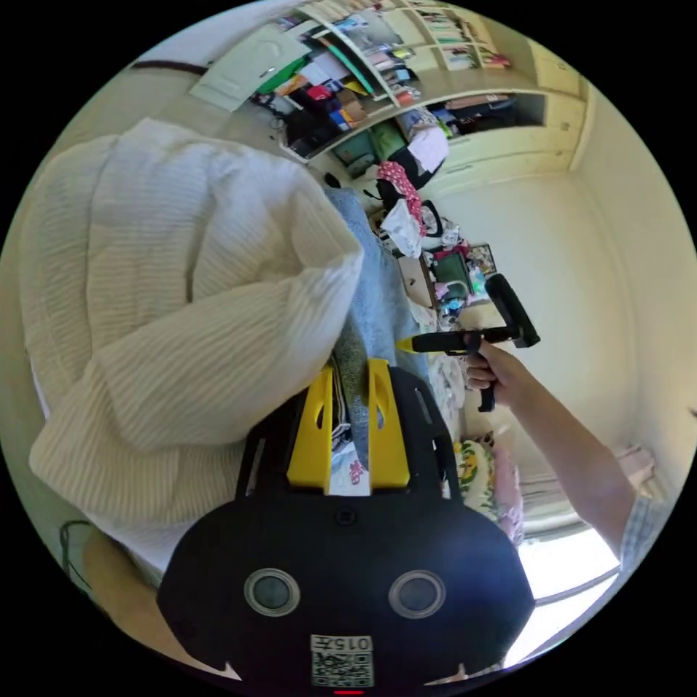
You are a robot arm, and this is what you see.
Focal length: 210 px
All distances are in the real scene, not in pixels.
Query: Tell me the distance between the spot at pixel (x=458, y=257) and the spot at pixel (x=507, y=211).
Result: The straight-line distance between the spot at pixel (x=458, y=257) and the spot at pixel (x=507, y=211) is 3.0 feet.
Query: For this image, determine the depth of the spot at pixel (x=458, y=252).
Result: The camera is separated from the spot at pixel (x=458, y=252) by 5.3 feet.
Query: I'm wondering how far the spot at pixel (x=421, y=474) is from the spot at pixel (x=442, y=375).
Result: Between the spot at pixel (x=442, y=375) and the spot at pixel (x=421, y=474), the distance is 4.8 feet.
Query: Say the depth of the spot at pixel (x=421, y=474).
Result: From where the picture was taken, the spot at pixel (x=421, y=474) is about 0.2 feet away.
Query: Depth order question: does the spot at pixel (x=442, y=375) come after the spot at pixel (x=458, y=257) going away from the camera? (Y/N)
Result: N
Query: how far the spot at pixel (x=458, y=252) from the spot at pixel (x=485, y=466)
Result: The spot at pixel (x=485, y=466) lies at a distance from the spot at pixel (x=458, y=252) of about 6.1 feet.
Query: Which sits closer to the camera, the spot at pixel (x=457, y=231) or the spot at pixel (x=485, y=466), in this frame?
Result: Looking at the spot at pixel (x=457, y=231) and the spot at pixel (x=485, y=466), the camera sits closer to the spot at pixel (x=485, y=466).
